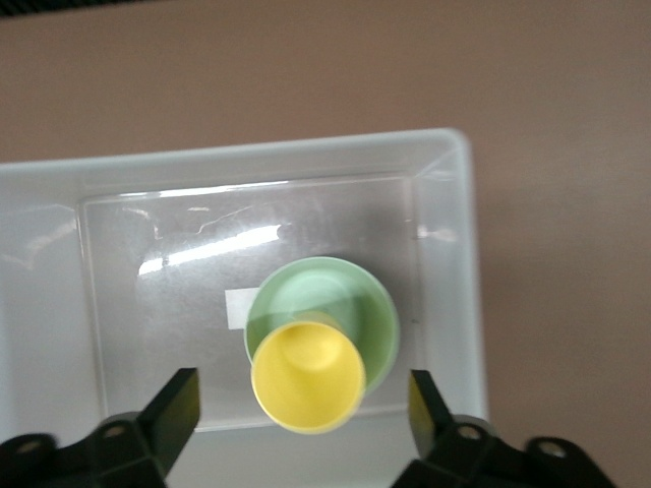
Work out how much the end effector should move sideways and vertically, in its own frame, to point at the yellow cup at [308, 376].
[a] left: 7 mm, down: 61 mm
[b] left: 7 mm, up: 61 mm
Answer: [a] left: 7 mm, down: 61 mm
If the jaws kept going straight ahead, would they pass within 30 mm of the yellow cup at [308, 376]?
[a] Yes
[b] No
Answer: [b] No
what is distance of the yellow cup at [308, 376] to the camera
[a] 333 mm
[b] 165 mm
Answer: [a] 333 mm
